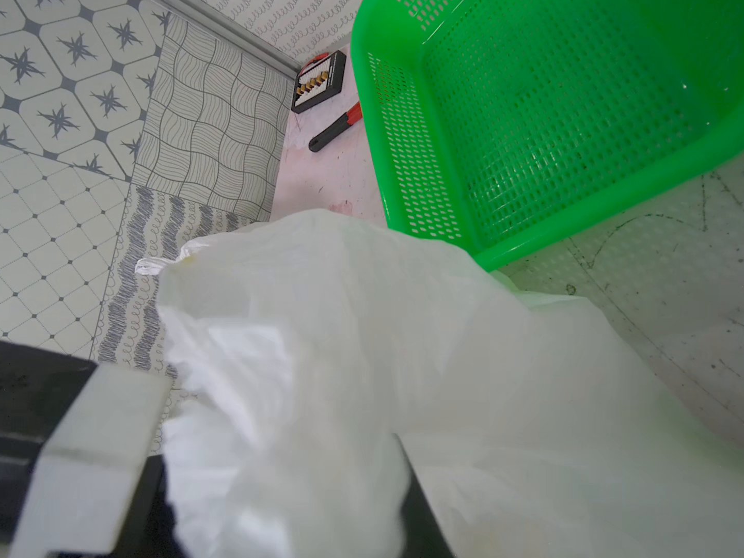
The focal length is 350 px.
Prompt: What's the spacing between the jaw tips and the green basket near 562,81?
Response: Around 0.364 metres, I'd say.

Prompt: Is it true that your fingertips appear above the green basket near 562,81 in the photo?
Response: No.

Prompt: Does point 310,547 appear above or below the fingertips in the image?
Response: In the image, point 310,547 is below the fingertips.

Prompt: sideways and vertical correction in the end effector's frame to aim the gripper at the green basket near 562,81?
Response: Shift 0.193 metres right and 0.080 metres up.

